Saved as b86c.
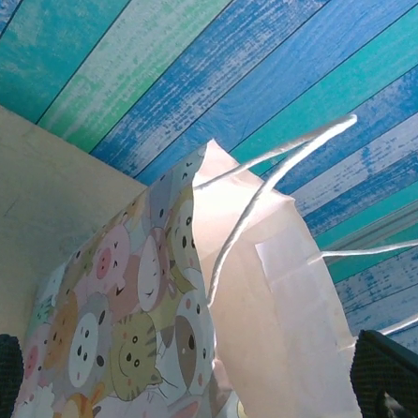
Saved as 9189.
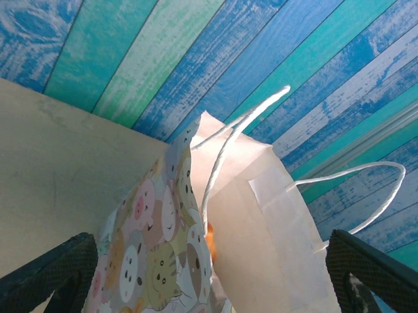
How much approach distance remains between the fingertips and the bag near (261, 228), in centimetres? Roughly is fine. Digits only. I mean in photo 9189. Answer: 16
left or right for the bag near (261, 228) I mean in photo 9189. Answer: right
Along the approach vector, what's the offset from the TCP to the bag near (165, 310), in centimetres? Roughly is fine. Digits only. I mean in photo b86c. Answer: 9
